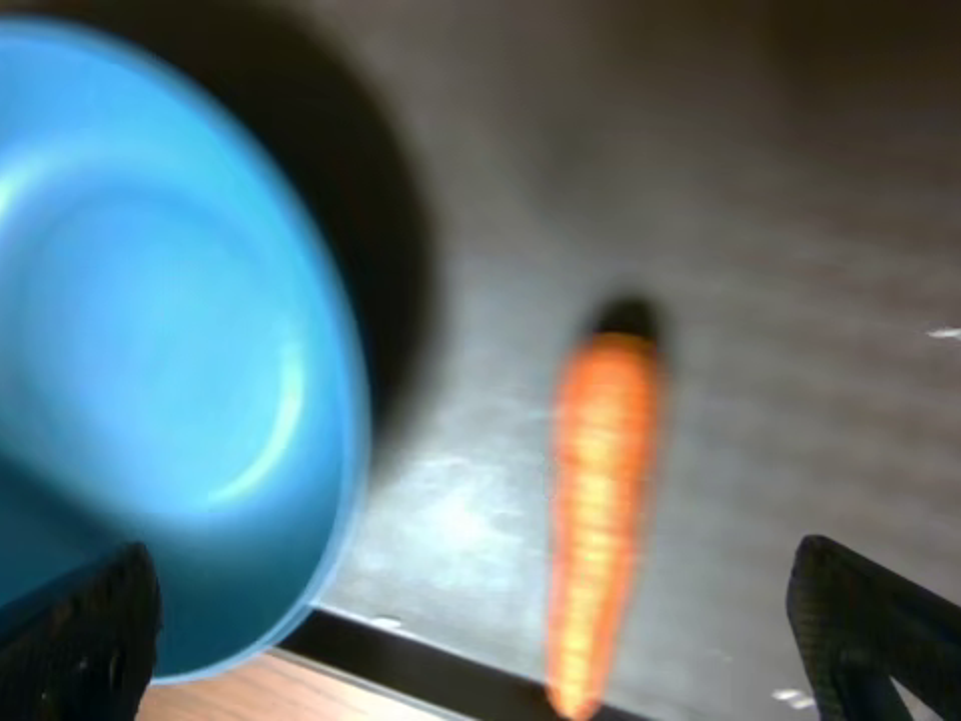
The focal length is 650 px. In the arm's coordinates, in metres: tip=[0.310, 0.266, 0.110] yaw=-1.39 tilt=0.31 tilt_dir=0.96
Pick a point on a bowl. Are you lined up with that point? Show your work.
Bowl: pixel (97, 377)
Spot straight below the gripper: (542, 392)
Error right in the picture: about -0.168 m
Error up in the picture: about -0.005 m (as if seen from straight overhead; perspective puts the point's pixel above the landing spot)
Picture right, in the arm's axes = (cos(yaw), sin(yaw)) = (cos(-1.39), sin(-1.39)) = (0.180, -0.984)
Picture up, in the arm's axes = (-sin(yaw), cos(yaw)) = (0.984, 0.180)
Move = error right * picture right + error up * picture up = -0.168 * (0.180, -0.984) + (-0.005) * (0.984, 0.180) = (-0.035, 0.164) m
Target = tip + move = (0.310, 0.266) + (-0.035, 0.164) = (0.275, 0.430) m
Distance to move = sqrt((-0.035)^2 + 0.164^2) = 0.168 m
Lined up (within 0.02 m)? 0.168 >= 0.02, so no
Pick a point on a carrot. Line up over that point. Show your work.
Carrot: pixel (609, 399)
Spot straight below the gripper: (542, 392)
Error right in the picture: about 0.021 m
Error up in the picture: about 0.005 m
Picture right, in the arm's axes = (cos(yaw), sin(yaw)) = (cos(-1.39), sin(-1.39)) = (0.180, -0.984)
Picture up, in the arm's axes = (-sin(yaw), cos(yaw)) = (0.984, 0.180)
Move = error right * picture right + error up * picture up = 0.021 * (0.180, -0.984) + 0.005 * (0.984, 0.180) = (0.009, -0.020) m
Target = tip + move = (0.310, 0.266) + (0.009, -0.020) = (0.319, 0.246) m
Distance to move = sqrt(0.009^2 + (-0.020)^2) = 0.022 m
Lined up already (within 0.02 m)? 0.022 >= 0.02, so no
